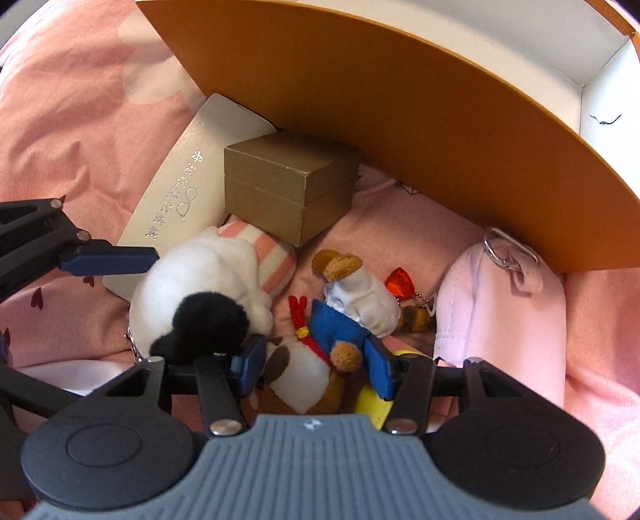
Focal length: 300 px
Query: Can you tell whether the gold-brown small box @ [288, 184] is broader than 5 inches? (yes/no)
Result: no
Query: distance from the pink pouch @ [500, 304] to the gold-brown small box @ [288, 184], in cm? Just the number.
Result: 12.4
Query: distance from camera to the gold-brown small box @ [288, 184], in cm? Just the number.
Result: 14.3
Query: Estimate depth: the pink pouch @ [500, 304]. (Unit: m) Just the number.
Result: 0.131
